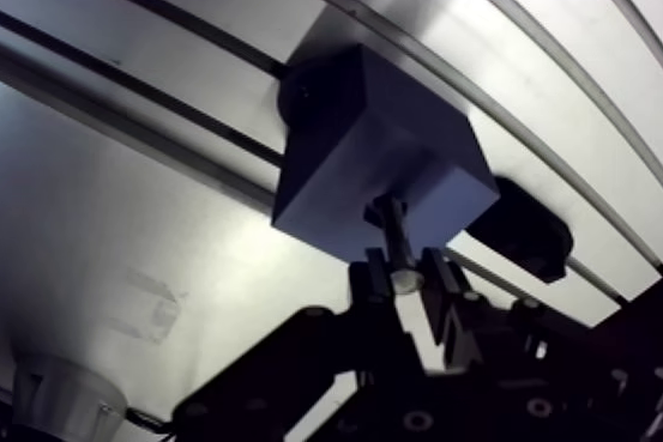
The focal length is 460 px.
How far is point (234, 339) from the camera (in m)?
0.38
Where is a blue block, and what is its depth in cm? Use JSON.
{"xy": [381, 140], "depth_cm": 17.7}
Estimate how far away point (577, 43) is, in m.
0.21
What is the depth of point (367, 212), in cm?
20.1
